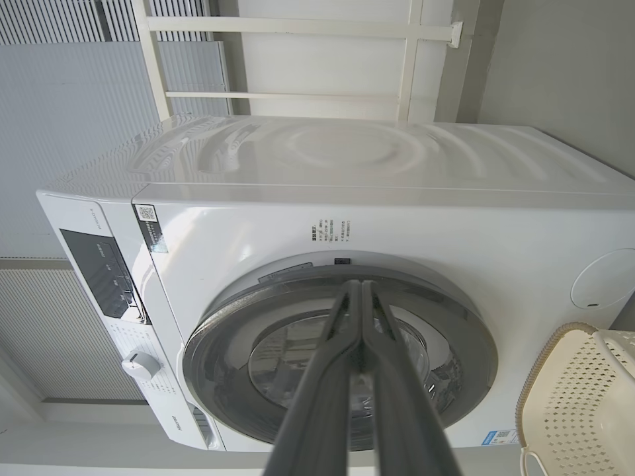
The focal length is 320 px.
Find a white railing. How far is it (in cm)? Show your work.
Position in the image: (415, 32)
Endpoints: (145, 60), (415, 60)
Size in pixels = 415 - 145 = 270 px
True size ≈ 77.1 cm
Distance = focal length × true size / size in pixels = 320 × 77.1 / 270 = 91.4 cm
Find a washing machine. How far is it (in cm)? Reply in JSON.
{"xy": [238, 212], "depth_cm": 36.0}
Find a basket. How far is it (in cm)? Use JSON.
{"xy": [630, 412], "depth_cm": 48.0}
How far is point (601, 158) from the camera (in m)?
0.52
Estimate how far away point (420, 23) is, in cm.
91.4
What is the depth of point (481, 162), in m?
0.48
